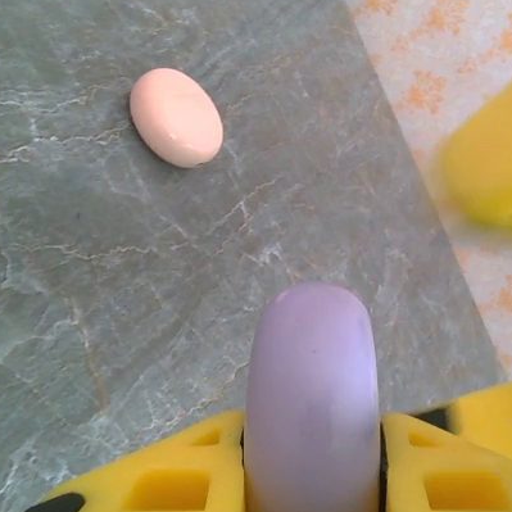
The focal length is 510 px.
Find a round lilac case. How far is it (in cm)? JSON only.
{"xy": [311, 413], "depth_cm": 6.6}
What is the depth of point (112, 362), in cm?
18.2
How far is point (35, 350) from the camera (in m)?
0.16
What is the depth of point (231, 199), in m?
0.28
